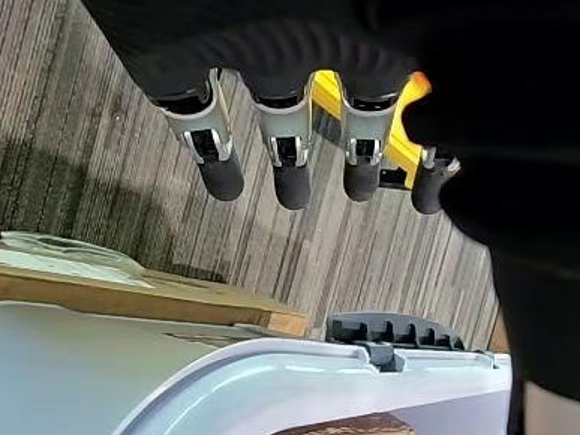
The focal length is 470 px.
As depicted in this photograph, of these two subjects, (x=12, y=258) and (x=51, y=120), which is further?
(x=51, y=120)

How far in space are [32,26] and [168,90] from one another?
0.512m

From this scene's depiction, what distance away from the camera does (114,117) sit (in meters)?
0.603

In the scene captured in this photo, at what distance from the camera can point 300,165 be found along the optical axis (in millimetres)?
182

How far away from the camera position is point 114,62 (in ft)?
1.968

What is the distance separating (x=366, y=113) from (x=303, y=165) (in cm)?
3.8

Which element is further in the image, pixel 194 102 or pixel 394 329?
pixel 394 329

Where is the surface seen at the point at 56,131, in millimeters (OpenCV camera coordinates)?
(-257, -91, 560)

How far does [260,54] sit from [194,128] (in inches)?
2.32

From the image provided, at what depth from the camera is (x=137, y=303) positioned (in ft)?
1.416

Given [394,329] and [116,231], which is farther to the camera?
[116,231]

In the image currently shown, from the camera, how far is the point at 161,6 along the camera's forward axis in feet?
0.270

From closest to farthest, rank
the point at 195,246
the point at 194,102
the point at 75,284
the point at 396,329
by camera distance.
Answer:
the point at 194,102 → the point at 396,329 → the point at 75,284 → the point at 195,246

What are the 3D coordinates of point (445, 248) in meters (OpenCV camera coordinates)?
(0.406, 0.080, 1.205)

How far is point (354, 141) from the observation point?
173mm

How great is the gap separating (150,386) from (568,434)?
0.101 metres

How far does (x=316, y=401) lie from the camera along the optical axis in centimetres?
14.8

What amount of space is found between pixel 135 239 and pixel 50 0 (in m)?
0.266

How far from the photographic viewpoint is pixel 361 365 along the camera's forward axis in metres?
0.179

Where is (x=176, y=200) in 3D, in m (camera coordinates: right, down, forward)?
(-0.155, -0.021, 0.665)

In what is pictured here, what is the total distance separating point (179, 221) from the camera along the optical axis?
0.668 m

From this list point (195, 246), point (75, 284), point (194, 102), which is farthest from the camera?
point (195, 246)
